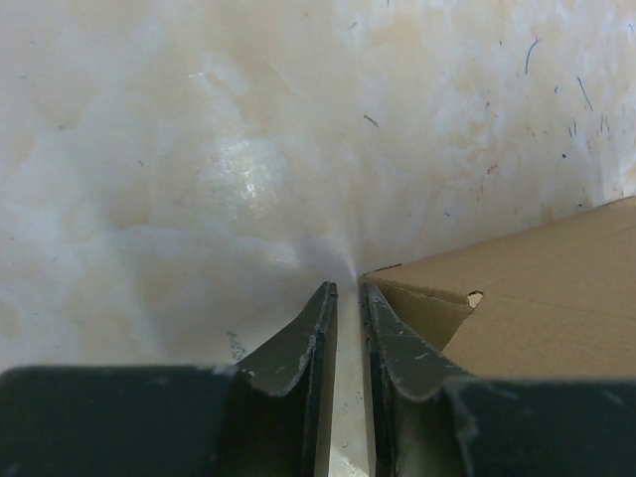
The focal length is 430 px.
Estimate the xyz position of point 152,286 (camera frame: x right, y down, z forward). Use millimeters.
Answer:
(-46, 13, 123)

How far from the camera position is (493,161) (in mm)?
192

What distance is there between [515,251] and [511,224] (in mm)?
34

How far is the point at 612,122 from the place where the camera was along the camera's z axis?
246 millimetres

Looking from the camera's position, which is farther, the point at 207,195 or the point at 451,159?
the point at 451,159

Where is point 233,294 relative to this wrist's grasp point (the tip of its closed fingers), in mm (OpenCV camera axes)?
(-36, -2, -13)

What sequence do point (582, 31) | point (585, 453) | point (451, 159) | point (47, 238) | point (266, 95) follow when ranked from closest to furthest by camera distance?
point (585, 453) → point (47, 238) → point (266, 95) → point (451, 159) → point (582, 31)

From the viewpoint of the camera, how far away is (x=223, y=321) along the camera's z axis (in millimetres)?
135

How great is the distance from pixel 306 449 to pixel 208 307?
73mm

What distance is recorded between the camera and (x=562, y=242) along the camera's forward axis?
18.2 centimetres

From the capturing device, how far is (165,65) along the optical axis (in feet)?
0.39

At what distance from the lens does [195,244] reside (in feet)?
0.42

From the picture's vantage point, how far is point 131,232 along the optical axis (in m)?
0.12

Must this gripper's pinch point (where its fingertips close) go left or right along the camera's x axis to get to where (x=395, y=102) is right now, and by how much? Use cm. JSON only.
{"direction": "right", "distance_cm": 1.9}

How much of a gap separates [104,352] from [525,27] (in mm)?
216

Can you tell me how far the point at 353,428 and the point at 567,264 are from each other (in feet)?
0.34

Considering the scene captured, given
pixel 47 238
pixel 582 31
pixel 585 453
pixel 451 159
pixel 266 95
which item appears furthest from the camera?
pixel 582 31

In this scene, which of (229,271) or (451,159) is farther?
(451,159)

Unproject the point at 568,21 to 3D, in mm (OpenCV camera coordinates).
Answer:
(130, -113, 212)

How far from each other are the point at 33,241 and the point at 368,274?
10.3cm

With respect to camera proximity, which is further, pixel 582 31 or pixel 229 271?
pixel 582 31

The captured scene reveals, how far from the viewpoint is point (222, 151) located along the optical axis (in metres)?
0.13

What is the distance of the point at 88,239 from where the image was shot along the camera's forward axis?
11.4cm

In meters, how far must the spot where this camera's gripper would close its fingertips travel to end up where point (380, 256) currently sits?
0.02

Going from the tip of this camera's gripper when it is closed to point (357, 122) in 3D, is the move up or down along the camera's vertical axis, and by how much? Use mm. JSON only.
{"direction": "up", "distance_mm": 60}

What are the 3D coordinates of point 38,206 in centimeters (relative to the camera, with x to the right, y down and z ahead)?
(-6.7, -0.8, 10.7)

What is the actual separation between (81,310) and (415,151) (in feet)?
0.41
